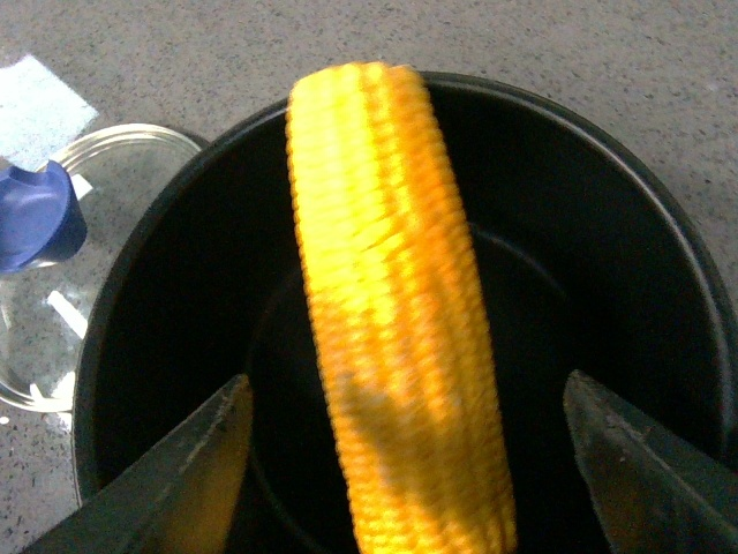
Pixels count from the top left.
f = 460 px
<question>In comparison with the corn, is the pot near column 595, row 225 positioned left or right in the photo?</question>
<answer>right</answer>
<question>To drag the pot near column 595, row 225 across to the corn, does it go up or down in the image?</question>
<answer>down</answer>
<question>To be centred horizontally in the shot, must the lid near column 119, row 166 move to the right or to the left?</question>
<answer>right</answer>
<question>Would moving the gripper ahead by 30 millimeters leave its fingertips short of the pot near column 595, row 225? Write 1 for yes and 0 for no.</question>
<answer>1</answer>
<question>Relative to the photo, should the lid be pushed down or up so it arrives at the corn?</question>
<answer>down</answer>
<question>Hey, if I nudge the gripper 90 millimeters forward, are the fingertips going to end up short of the lid? Write 1 for yes and 0 for no.</question>
<answer>1</answer>
<question>Does sliding the corn across to the lid bring it closer to the camera or take it farther from the camera?</question>
<answer>farther</answer>
